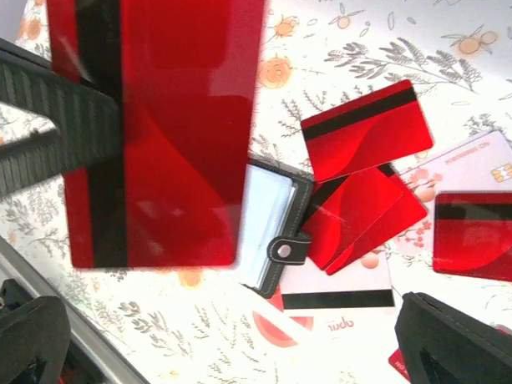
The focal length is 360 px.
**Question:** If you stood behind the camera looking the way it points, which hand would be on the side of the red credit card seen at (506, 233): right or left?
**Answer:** right

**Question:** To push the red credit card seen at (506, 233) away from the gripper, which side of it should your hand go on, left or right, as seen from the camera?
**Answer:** left

